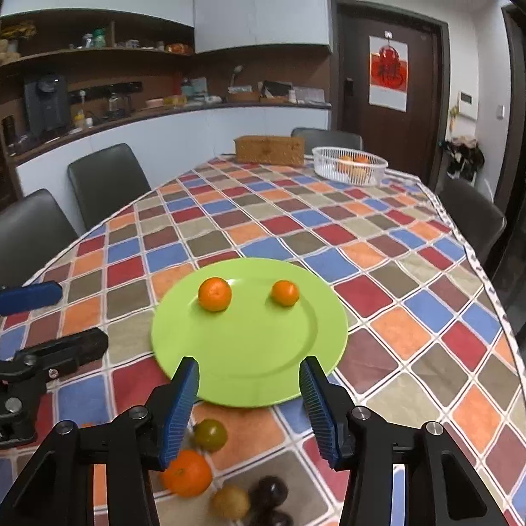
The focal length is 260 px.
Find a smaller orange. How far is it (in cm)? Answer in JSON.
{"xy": [285, 293], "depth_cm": 30.7}
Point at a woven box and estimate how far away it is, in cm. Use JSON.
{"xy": [269, 149], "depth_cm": 84.1}
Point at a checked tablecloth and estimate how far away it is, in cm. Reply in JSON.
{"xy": [393, 262], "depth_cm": 39.3}
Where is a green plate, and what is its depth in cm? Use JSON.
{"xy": [246, 360], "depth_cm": 26.2}
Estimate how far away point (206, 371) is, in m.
0.244
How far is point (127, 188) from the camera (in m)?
1.029
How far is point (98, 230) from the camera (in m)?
0.537
